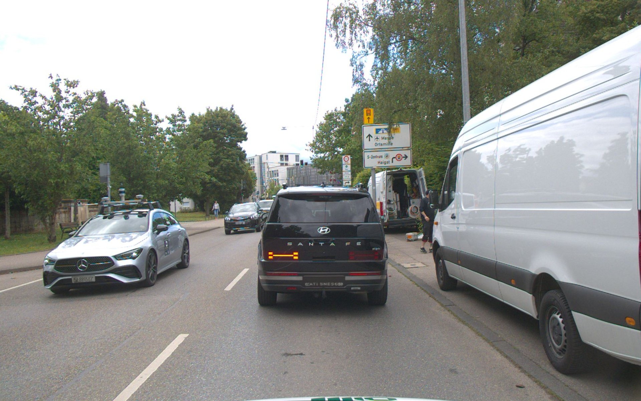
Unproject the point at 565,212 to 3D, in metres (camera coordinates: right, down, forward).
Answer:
(2.03, 0.12, 4.56)

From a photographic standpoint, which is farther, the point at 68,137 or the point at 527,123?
the point at 68,137

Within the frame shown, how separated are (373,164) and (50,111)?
13448 millimetres

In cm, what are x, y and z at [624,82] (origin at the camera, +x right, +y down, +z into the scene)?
(210, -77, 378)

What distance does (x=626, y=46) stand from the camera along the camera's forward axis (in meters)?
3.86

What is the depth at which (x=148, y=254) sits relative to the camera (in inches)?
394

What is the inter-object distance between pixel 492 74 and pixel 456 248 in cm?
1208

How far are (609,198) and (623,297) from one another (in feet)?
2.21

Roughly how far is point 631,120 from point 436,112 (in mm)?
15875

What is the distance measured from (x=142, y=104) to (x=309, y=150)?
32516 mm

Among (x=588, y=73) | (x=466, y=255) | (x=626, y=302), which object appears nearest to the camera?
(x=626, y=302)

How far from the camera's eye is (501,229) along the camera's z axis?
6067 millimetres

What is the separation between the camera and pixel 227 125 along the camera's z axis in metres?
58.2

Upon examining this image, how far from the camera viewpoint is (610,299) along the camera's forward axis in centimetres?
391

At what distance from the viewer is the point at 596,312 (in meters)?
4.08

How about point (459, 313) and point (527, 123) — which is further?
point (459, 313)

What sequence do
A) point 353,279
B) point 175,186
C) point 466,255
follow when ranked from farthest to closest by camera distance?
1. point 175,186
2. point 466,255
3. point 353,279

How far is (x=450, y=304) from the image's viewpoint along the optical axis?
7853mm

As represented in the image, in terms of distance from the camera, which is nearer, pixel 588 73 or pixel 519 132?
pixel 588 73

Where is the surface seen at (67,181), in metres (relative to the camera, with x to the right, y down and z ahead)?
(-9.92, -0.58, 20.69)

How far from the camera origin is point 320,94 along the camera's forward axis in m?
25.0

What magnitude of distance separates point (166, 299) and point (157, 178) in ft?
89.1

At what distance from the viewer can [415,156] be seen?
79.3 ft
